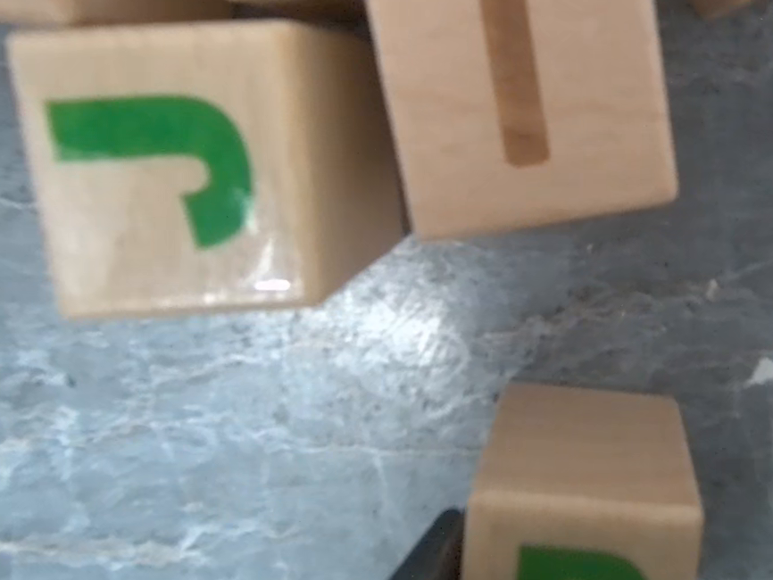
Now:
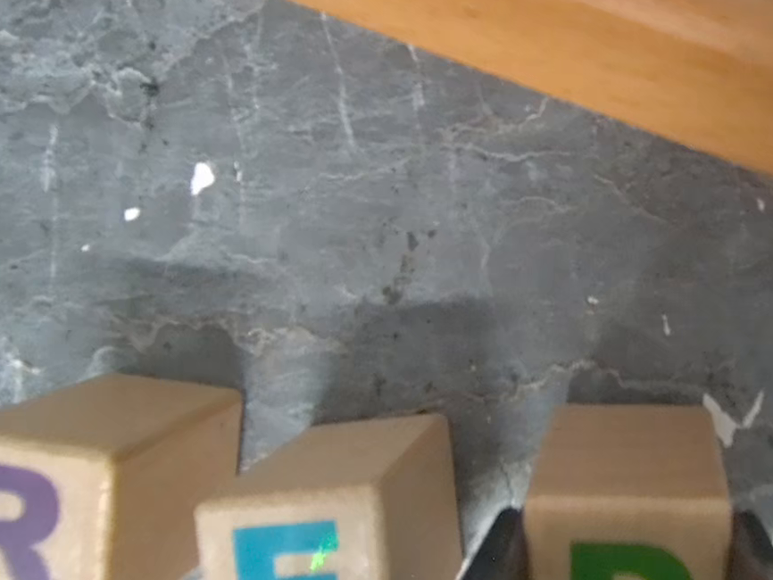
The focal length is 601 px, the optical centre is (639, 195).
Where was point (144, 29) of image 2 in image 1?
out of view
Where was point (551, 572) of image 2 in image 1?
moved
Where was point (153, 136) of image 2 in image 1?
out of view
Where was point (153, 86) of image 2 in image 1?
out of view
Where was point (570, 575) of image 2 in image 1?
moved
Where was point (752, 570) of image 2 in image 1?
on the gripper
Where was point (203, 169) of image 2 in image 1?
out of view
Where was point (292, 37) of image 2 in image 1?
out of view
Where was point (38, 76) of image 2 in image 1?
out of view
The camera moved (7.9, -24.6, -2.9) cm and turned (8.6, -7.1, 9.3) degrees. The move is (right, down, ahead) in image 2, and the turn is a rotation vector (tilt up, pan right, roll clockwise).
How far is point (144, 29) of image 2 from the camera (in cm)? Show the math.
In image 1: out of view, so can't triangulate
Depth ≈ 12.0 cm
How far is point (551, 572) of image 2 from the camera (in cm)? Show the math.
In image 1: it moved, so can't triangulate
Depth ≈ 8.5 cm
